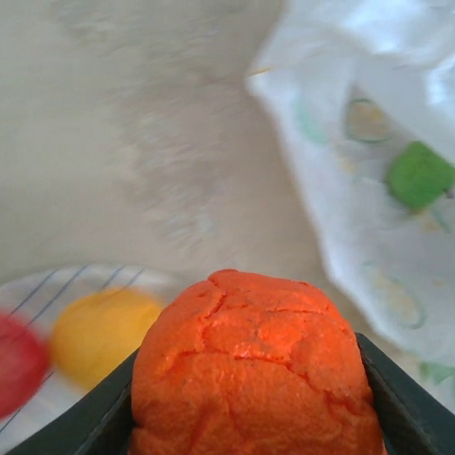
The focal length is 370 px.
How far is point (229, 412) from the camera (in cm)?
6.3
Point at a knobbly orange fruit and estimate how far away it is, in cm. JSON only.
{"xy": [255, 366], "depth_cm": 6.8}
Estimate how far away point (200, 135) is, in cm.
36.0
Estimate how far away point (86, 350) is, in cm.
18.8
